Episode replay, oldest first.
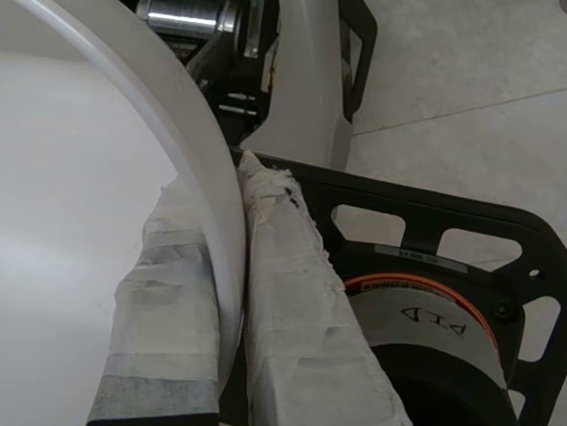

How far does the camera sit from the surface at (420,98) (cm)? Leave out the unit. 116.4
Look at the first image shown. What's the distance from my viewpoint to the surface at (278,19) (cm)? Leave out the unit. 91.6
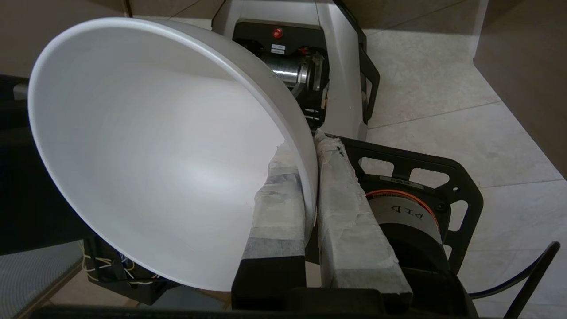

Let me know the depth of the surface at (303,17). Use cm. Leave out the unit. 75.7
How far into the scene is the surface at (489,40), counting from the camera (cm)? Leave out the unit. 73.8
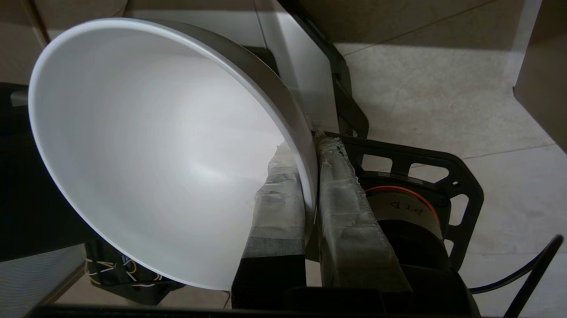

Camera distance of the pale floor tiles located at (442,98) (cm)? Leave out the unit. 64.4
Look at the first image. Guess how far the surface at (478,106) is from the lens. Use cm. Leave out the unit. 115.6
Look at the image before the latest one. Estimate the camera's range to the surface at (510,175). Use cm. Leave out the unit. 104.8
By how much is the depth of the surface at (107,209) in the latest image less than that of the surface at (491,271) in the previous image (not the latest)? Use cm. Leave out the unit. 115.4
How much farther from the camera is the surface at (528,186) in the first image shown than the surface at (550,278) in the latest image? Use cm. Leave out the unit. 41.1
